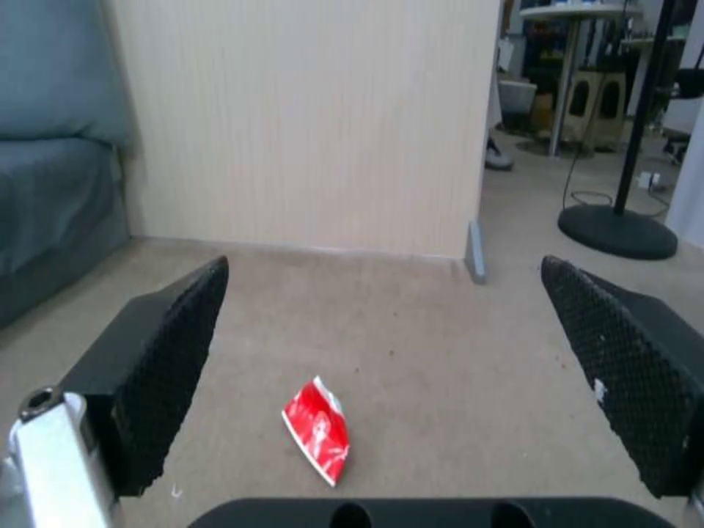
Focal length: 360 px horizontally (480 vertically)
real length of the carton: 13.4 centimetres
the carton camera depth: 60.4 centimetres
